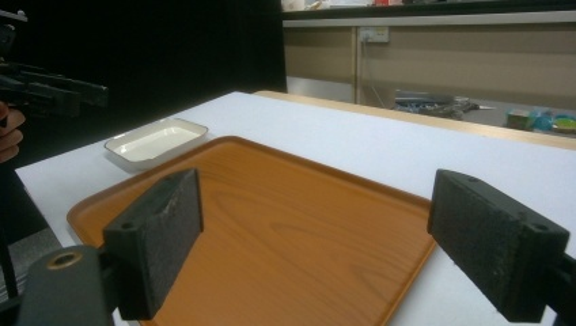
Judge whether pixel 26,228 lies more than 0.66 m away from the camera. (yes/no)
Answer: yes
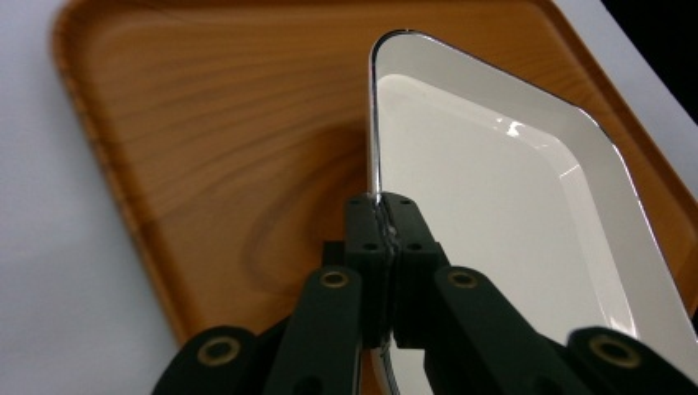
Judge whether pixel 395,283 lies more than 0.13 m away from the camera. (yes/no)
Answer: no
